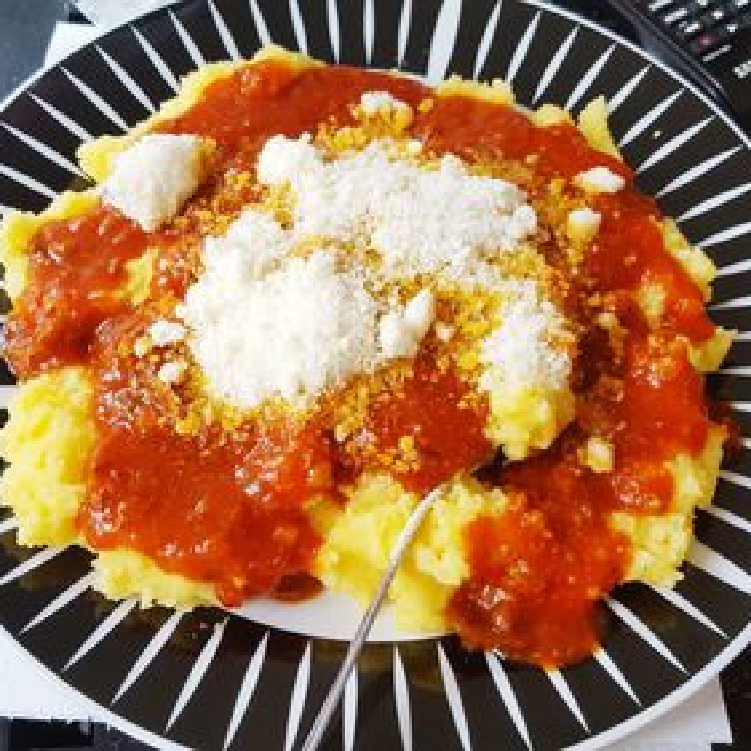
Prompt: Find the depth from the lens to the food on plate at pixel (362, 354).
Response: 19.9 inches

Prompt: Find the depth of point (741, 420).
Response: 20.7 inches

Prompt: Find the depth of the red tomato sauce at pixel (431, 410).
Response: 19.9 inches

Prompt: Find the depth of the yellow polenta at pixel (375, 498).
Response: 19.7 inches

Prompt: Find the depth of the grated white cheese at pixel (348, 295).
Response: 20.2 inches

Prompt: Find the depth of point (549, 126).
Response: 22.2 inches

